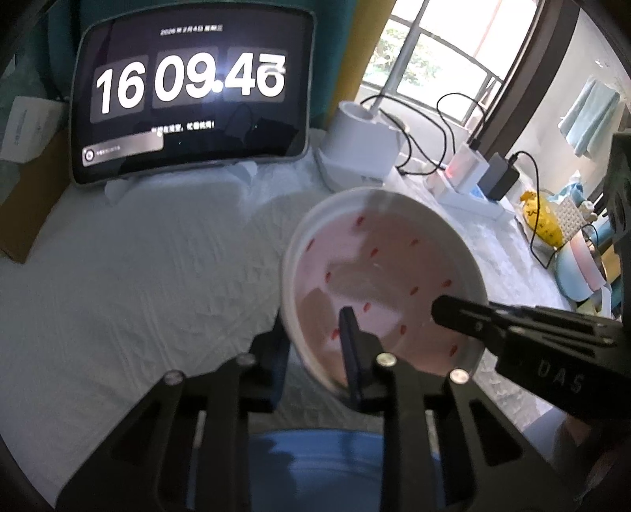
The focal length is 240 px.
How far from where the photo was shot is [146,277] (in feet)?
0.46

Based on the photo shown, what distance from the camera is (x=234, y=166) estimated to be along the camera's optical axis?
21.3cm

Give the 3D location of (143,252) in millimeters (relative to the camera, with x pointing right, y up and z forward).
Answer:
(-128, 1, 150)

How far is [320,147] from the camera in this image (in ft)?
0.86

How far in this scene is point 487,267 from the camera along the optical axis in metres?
0.24

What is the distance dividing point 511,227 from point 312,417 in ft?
1.42

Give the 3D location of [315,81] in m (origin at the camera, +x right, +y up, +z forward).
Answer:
(0.002, 0.197, 0.224)

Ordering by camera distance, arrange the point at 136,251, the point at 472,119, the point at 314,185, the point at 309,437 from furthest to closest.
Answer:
the point at 472,119 → the point at 314,185 → the point at 136,251 → the point at 309,437

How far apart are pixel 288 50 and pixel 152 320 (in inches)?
10.21

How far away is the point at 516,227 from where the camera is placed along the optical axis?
328mm

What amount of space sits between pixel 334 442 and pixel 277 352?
2.23 inches

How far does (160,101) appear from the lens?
15.0 centimetres

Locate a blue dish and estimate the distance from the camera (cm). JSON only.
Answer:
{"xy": [316, 457], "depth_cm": 9.0}

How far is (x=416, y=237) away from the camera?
151mm

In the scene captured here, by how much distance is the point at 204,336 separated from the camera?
0.438ft

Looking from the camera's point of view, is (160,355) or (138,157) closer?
(160,355)

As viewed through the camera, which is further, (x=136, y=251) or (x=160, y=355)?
(x=136, y=251)

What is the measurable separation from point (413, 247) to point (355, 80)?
222 mm
